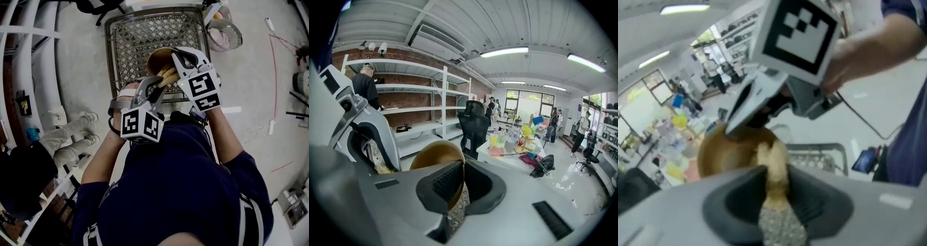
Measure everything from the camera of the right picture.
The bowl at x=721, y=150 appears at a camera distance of 15.4 cm.
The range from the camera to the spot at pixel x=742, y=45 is 283.1 cm.
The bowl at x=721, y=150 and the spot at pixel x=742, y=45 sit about 368.9 cm from each other.
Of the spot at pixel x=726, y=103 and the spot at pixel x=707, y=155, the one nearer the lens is the spot at pixel x=707, y=155.
